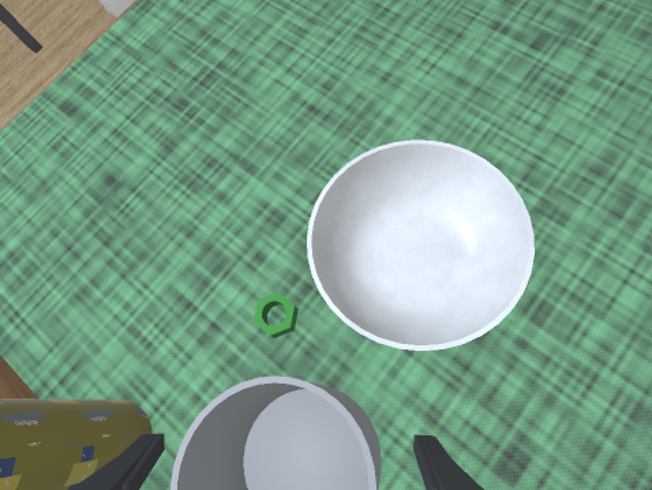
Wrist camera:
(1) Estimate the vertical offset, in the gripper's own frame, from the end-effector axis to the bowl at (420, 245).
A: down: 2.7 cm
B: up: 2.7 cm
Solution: B: up: 2.7 cm
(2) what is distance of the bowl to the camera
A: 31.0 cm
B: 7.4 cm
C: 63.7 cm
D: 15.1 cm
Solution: A: 31.0 cm
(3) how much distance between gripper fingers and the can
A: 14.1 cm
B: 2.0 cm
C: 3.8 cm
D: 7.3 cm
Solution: A: 14.1 cm
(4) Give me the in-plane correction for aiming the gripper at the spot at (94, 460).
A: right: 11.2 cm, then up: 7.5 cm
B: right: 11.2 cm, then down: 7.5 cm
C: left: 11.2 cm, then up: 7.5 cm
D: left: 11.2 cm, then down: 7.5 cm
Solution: D: left: 11.2 cm, then down: 7.5 cm
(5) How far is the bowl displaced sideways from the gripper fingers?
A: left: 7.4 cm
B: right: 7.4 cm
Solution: B: right: 7.4 cm
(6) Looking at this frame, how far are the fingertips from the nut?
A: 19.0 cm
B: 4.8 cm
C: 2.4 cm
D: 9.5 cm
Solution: A: 19.0 cm
